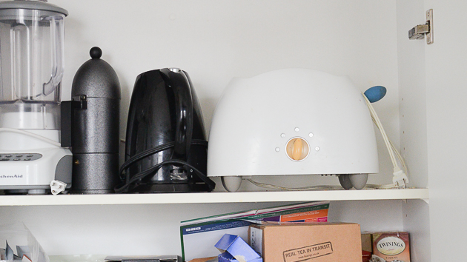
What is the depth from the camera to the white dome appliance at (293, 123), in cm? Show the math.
Opposite edges: (209, 134), (375, 134)
Actual size across the line of sight ≈ 30.4 cm
Size in pixels = 375 - 209 = 166 px
Focal length ≈ 610 px
Depth = focal length × actual size / size in pixels = 610 × 30.4 / 166 = 111.7 cm
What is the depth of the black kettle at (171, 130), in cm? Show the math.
Opposite edges: (165, 67), (165, 192)
Actual size across the line of sight ≈ 24.2 cm
Size in pixels = 192 - 67 = 125 px
Depth = focal length × actual size / size in pixels = 610 × 24.2 / 125 = 118.1 cm
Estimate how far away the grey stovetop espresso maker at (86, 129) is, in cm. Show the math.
Opposite edges: (92, 47), (92, 193)
Actual size across the line of sight ≈ 28.8 cm
Size in pixels = 193 - 47 = 146 px
Depth = focal length × actual size / size in pixels = 610 × 28.8 / 146 = 120.3 cm
